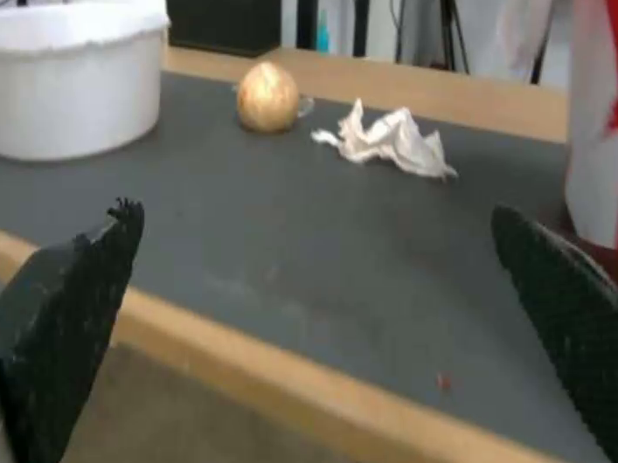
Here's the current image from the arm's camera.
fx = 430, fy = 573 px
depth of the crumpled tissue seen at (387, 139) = 46 centimetres
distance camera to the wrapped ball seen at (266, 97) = 49 centimetres
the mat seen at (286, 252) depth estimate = 34 centimetres
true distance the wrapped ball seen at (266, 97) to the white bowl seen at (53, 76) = 22 centimetres
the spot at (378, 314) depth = 30 centimetres
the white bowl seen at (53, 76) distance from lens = 38 centimetres
